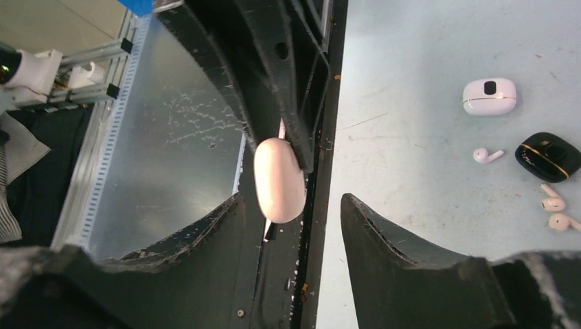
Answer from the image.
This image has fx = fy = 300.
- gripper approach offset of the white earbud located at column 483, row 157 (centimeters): 14
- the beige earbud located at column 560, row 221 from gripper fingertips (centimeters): 31
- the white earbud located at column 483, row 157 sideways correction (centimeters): right 22
